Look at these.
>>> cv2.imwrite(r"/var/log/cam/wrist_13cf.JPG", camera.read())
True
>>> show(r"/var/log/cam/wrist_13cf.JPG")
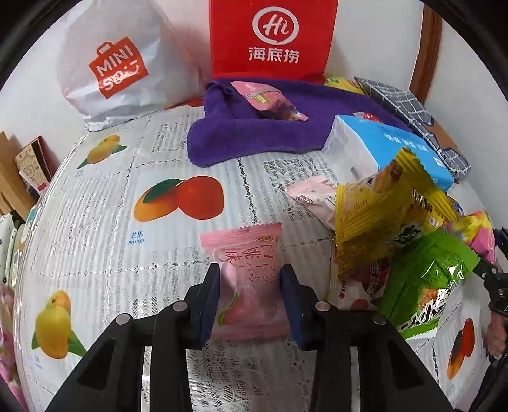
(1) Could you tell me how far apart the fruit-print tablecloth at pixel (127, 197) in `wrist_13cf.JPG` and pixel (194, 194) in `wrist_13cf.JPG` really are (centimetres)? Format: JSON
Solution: {"result_cm": 7.0}
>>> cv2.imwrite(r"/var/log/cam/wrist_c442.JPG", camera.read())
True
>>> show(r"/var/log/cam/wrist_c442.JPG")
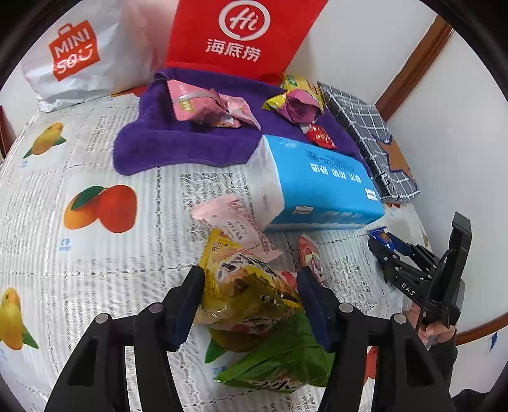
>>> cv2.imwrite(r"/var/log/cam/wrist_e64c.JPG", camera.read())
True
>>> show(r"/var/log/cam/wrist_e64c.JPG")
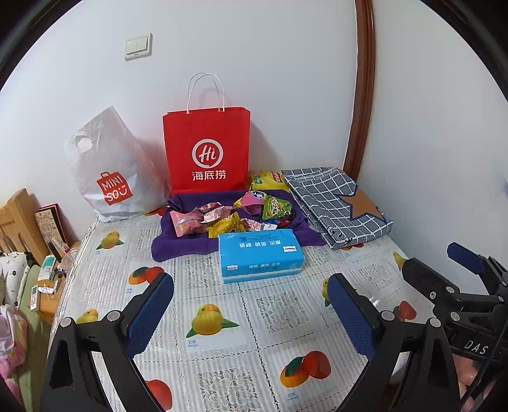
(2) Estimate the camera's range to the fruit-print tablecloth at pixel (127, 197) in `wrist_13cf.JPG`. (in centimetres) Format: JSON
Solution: {"result_cm": 16.3}
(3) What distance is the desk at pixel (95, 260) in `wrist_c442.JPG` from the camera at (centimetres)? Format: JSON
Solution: {"result_cm": 12.4}
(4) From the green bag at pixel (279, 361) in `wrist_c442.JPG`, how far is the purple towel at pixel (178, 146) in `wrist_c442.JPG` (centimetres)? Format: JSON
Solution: {"result_cm": 20.2}
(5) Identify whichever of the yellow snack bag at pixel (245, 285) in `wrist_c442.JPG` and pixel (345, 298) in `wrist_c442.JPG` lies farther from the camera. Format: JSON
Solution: {"result": "pixel (345, 298) in `wrist_c442.JPG`"}
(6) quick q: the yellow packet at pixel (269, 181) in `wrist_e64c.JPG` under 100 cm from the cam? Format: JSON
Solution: {"result": true}
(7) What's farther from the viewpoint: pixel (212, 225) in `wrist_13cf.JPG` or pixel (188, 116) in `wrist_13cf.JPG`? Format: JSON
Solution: {"result": "pixel (188, 116) in `wrist_13cf.JPG`"}
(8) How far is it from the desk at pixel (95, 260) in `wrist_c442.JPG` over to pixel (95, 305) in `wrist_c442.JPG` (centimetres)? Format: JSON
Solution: {"result_cm": 3.8}
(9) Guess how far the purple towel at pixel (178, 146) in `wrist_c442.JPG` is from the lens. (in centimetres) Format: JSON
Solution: {"result_cm": 17.7}
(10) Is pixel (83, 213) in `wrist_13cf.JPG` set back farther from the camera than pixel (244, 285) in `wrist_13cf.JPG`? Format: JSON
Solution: {"result": true}
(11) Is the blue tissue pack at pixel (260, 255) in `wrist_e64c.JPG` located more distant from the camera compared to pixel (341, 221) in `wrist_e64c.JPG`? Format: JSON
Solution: {"result": false}
